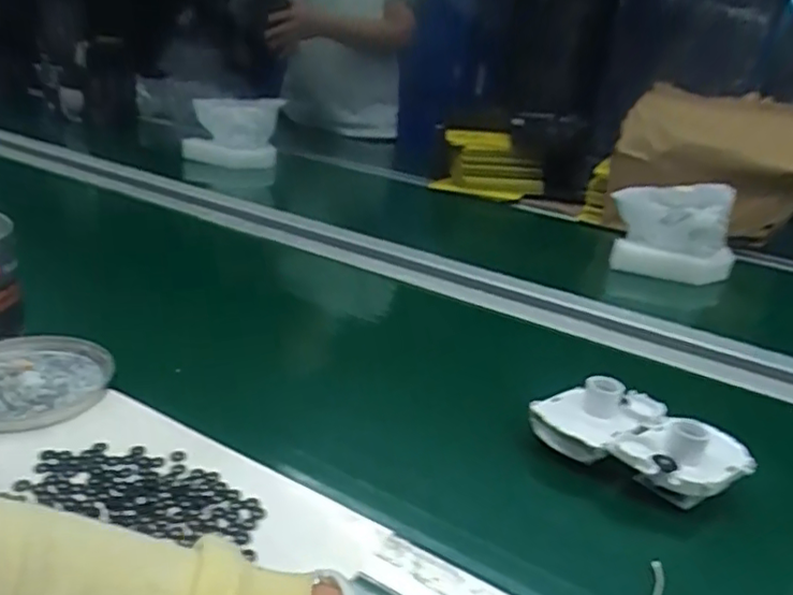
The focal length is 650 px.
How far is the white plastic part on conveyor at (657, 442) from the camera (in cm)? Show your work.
Edges: (536, 400), (724, 490)
True span: about 16.6 cm
Apparent span = sqrt((724 - 536)^2 + (490 - 400)^2) = 208 px
Depth = focal length * true span / apparent span = 650 * 16.6 / 208 = 51.9 cm
